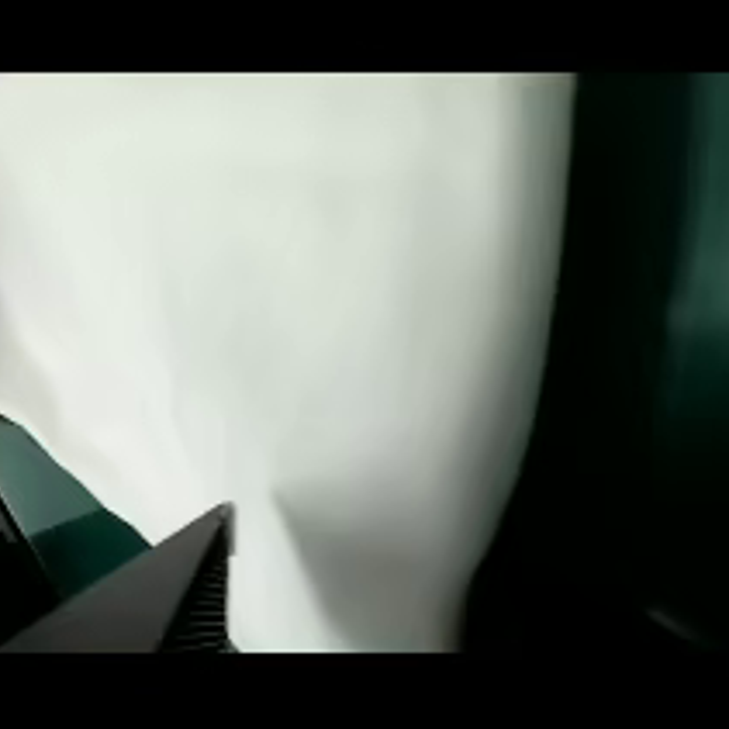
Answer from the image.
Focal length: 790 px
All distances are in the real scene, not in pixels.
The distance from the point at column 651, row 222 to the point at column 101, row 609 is 9 cm.
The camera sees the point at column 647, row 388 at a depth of 11 cm.
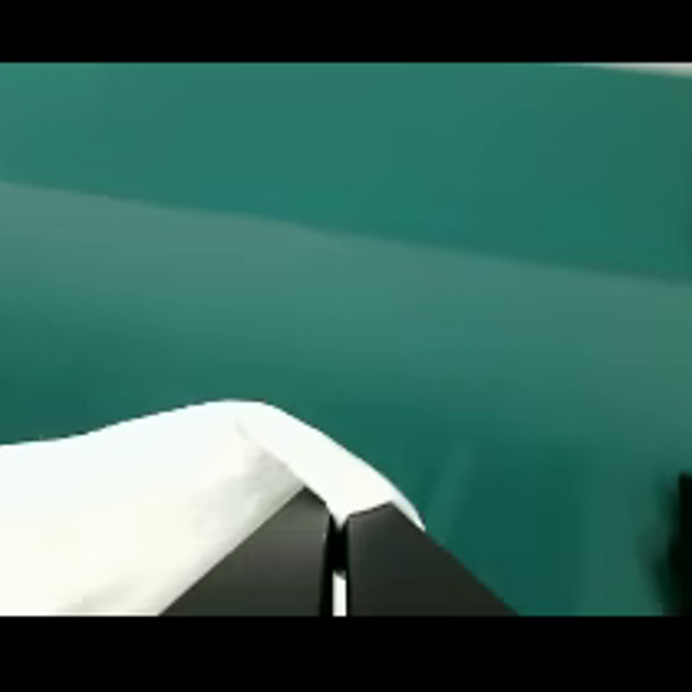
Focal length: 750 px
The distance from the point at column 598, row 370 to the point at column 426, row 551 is 59 cm.
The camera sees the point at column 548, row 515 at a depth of 62 cm.
